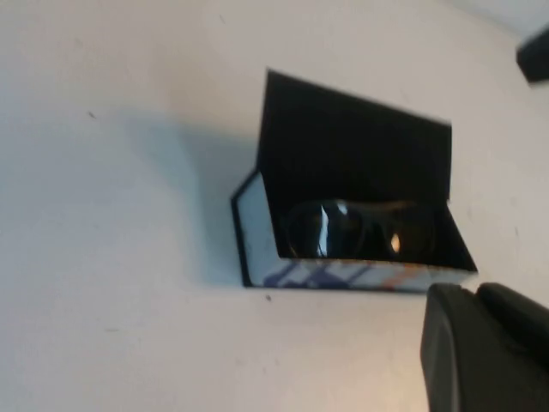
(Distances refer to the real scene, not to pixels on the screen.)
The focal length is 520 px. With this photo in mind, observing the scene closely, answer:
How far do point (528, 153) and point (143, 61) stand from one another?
39.7 cm

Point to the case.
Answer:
(343, 275)

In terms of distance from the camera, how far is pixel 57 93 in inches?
11.94

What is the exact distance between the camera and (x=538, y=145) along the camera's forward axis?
0.555m

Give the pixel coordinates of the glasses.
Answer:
(352, 230)

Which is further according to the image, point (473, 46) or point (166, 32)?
point (473, 46)

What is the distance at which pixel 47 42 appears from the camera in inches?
12.78

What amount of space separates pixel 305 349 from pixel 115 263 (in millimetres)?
109

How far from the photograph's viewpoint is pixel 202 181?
0.310 m

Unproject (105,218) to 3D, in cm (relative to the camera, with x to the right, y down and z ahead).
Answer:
(-8.5, 0.3, 26.6)

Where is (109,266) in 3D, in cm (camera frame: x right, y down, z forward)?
(-7.8, 2.6, 25.2)

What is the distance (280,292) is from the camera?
0.291 m

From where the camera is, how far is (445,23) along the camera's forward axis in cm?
63.7

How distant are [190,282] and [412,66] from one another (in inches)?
14.83

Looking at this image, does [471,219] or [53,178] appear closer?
[53,178]

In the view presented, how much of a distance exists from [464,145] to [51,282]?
1.276ft

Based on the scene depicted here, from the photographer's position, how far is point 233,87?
377mm

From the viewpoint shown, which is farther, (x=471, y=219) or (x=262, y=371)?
(x=471, y=219)

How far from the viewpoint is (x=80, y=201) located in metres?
0.266
